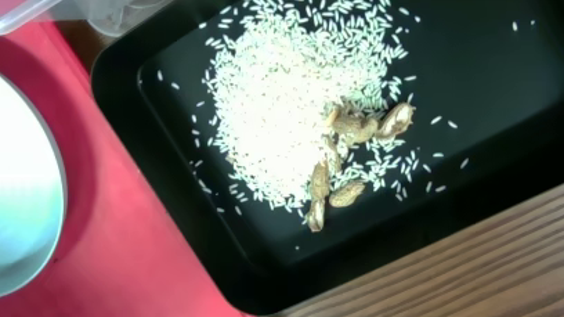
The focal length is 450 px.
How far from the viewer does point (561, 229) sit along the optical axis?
283 millimetres

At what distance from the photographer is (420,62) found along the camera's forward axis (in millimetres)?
267

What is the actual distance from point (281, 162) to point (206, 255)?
3.02 inches

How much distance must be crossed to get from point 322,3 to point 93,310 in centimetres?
27.9

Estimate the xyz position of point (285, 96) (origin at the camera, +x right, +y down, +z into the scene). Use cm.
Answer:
(0.2, -3.8, 28.2)

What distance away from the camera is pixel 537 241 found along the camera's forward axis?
11.32 inches

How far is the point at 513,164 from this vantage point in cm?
27.4

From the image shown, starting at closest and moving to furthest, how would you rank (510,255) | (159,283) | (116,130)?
(116,130) → (510,255) → (159,283)

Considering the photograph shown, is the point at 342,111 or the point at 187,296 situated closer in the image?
the point at 342,111

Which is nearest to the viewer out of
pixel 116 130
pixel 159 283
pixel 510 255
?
pixel 116 130

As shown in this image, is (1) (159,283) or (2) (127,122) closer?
(2) (127,122)

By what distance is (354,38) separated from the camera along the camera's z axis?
268 millimetres

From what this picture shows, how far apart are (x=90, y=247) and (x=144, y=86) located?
0.128m

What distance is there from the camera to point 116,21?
281 millimetres

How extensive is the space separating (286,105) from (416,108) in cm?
8.0

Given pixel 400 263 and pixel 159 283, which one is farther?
pixel 159 283

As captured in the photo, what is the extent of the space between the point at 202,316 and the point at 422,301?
161 mm

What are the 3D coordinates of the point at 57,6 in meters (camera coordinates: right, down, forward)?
(-0.093, -0.063, 0.191)

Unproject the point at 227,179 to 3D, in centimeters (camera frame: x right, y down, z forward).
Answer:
(-3.6, 1.4, 30.2)

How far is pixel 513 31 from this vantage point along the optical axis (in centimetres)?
25.7

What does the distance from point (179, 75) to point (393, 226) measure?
0.554 ft

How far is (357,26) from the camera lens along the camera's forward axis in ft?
0.875

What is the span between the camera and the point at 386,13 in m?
0.263
